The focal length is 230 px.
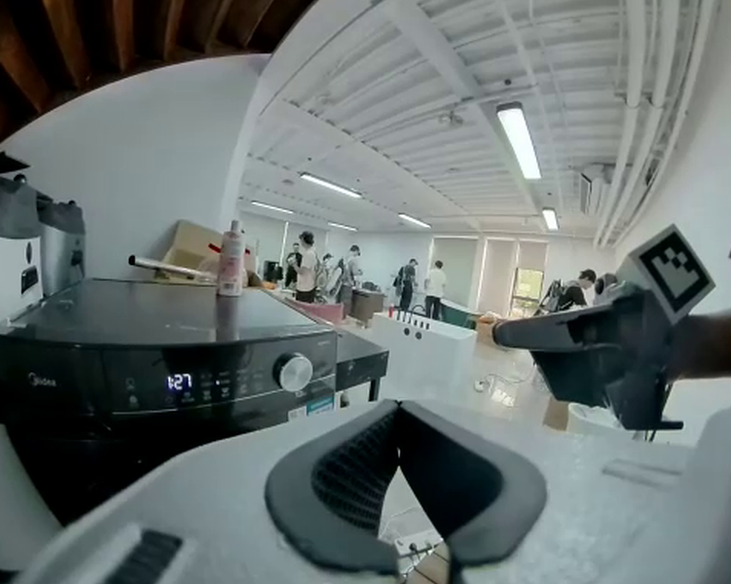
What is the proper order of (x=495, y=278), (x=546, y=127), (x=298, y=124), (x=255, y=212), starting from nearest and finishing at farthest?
(x=546, y=127)
(x=298, y=124)
(x=495, y=278)
(x=255, y=212)

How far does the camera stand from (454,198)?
4.140m

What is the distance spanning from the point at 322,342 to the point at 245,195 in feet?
19.465

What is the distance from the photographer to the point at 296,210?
5.294 metres

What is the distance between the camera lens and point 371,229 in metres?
5.301

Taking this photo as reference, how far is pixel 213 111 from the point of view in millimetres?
1261

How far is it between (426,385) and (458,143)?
9.941ft

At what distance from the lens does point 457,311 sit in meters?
4.679

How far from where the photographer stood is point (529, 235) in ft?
13.326

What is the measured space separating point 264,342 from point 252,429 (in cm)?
15.6

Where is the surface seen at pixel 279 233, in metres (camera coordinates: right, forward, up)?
(-2.175, 5.681, 1.451)

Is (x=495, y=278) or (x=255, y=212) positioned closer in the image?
(x=495, y=278)

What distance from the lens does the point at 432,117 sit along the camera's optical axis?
1.816 m

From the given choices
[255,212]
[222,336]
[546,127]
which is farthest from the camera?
[255,212]

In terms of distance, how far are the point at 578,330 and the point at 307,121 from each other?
3118mm

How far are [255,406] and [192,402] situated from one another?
0.100 m

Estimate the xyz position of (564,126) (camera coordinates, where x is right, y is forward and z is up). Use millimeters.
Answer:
(1828, 1424, 1594)

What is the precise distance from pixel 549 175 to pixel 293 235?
5374 millimetres

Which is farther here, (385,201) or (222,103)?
(385,201)

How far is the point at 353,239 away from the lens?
5.523 meters

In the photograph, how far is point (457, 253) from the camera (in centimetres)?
467.7

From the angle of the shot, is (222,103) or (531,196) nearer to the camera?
(222,103)

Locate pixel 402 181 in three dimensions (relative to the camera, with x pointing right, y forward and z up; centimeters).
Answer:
(60.7, 377.1, 192.9)
